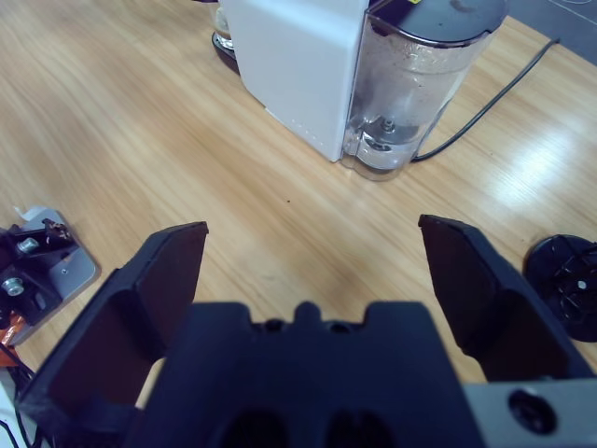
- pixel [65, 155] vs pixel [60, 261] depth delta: 59mm
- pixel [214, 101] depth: 375mm
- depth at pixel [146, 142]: 350mm
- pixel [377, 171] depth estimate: 313mm
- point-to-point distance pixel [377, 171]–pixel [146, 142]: 288mm
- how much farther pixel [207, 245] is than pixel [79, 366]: 243mm
